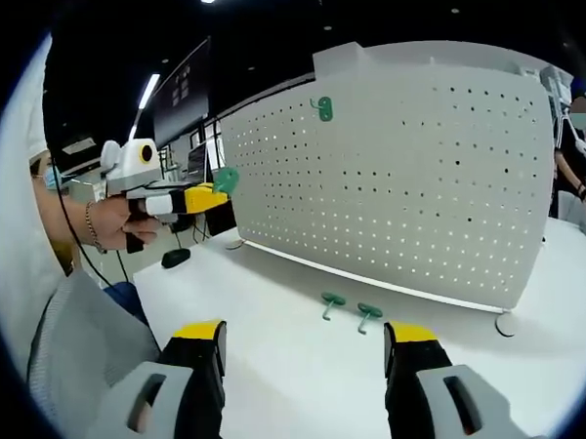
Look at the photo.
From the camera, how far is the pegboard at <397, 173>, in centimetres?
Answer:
27
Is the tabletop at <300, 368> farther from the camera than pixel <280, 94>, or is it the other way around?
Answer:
pixel <280, 94>
